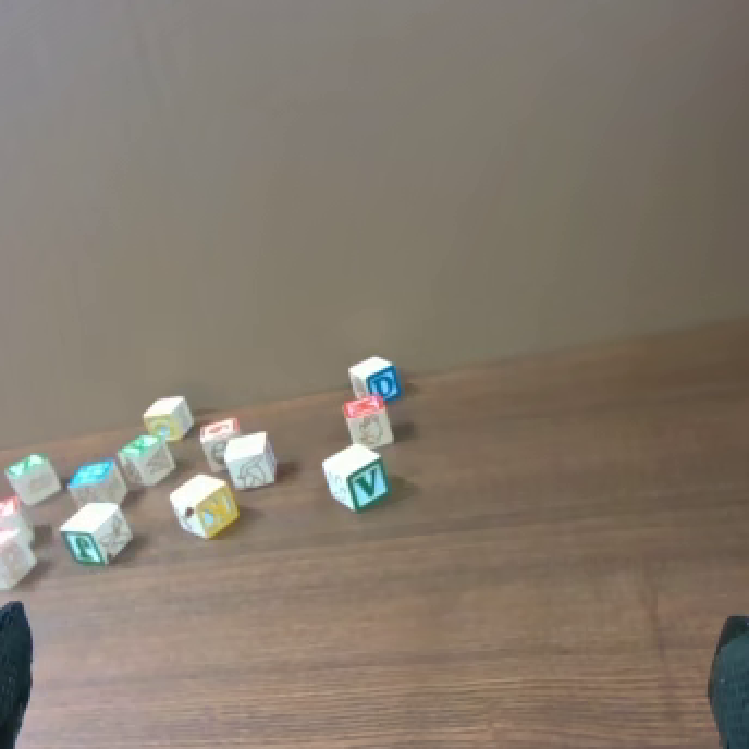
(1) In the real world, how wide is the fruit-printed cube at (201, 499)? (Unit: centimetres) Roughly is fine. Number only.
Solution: 4
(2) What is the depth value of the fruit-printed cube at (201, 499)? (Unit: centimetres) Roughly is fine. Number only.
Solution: 46
